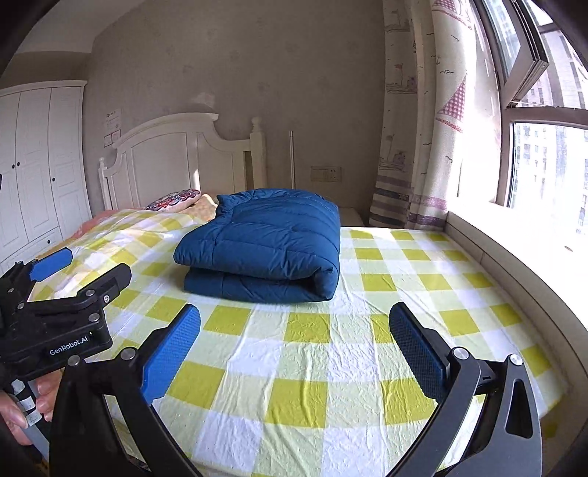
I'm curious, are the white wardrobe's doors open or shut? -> They are shut.
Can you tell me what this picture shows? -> A black gripper with blue pads reaches over a bed with a yellow and white checked sheet and a folded dark blue quilted item, in a bedroom with a white wardrobe and a bright window.
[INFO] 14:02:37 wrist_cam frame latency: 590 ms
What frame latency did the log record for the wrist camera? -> The log recorded a frame latency of 590 ms.
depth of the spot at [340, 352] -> Roughly 25.0 centimetres
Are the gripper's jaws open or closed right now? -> The gripper is open.
